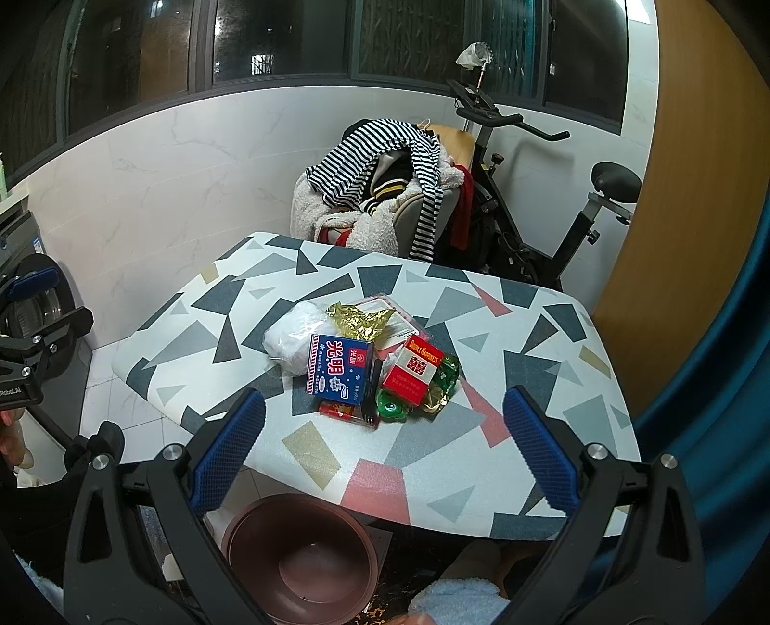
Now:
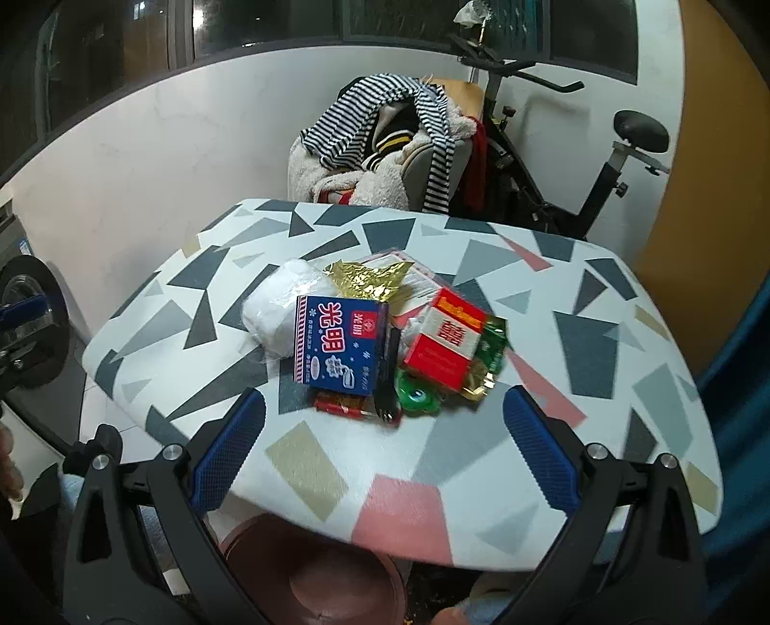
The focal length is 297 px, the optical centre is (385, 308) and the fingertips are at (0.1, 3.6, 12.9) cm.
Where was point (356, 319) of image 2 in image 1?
[352, 354]
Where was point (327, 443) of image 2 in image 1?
[327, 437]
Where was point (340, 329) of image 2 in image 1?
[341, 359]
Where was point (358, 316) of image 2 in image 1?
[353, 351]
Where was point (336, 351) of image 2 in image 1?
[337, 374]
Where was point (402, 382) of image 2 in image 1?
[381, 397]
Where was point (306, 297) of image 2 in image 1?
[318, 335]
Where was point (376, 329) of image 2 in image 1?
[365, 361]
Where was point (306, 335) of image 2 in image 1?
[317, 362]
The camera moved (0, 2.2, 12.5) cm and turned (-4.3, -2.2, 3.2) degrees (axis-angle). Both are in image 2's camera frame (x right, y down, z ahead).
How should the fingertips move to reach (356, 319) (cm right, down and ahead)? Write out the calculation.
In image 1: (352, 354)
Lens distortion: small
With the camera's turn undone = (352, 354) rotated by (4.3, 2.2, -3.2) degrees = (366, 333)
Shift in y = 333 − 319 = 14 px
Pixels from centre = 333 − 308 = 25 px
Depth = (focal length × move down − pixels from centre × move ahead) / shift = (297 × 2.2 − 25 × 12.5) / 14 = (653.4 − 312.5) / 14 = 340.9 / 14 = 24.3 cm
Right of the camera = (x − centre x) × depth / focal length = (356 − 385) × 24.3 / 297 = -2.4 cm
Down from the camera = (y − centre y) × depth / focal length = (319 − 308) × 24.3 / 297 = 0.9 cm
Offset = (right, down, depth) − fingertips = (-2.4, 0.9, 24.3) − (0.1, 3.6, 12.9) = (-2.5, -2.7, 11.4) cm
Would the fingertips close on that exact spot? no
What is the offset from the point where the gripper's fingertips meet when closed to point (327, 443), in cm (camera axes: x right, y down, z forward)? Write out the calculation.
In image 1: (327, 437)
Lens distortion: too large to triangulate
Depth by eye ≈ 24.8 cm
Right of the camera ≈ -5.3 cm
Down from the camera ≈ 12.4 cm
Offset = (right, down, depth) − fingertips = (-5.3, 12.4, 24.8) − (0.1, 3.6, 12.9) = (-5.4, 8.8, 11.9) cm
Would the fingertips close on that exact spot? no
